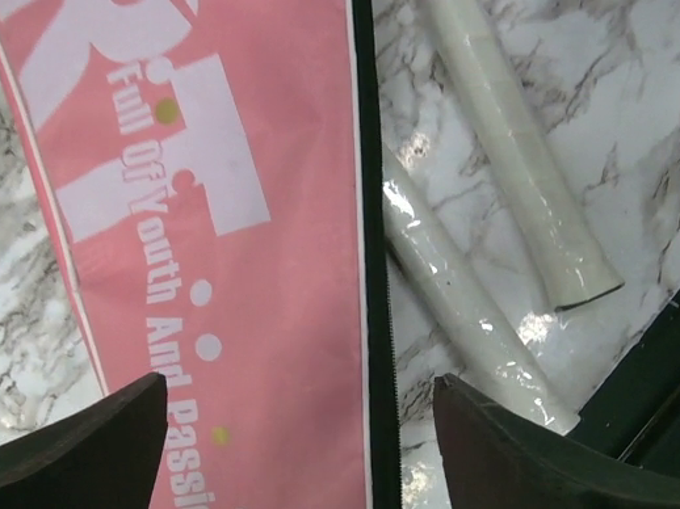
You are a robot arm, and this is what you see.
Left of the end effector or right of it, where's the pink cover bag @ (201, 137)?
Left
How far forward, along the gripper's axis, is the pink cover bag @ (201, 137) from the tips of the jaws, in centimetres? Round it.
13 centimetres
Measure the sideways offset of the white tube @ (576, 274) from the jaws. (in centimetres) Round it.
Right by 12 centimetres
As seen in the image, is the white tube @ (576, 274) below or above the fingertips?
Above
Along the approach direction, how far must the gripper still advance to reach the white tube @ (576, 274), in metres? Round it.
0.08 metres
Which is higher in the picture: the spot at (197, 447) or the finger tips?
The finger tips
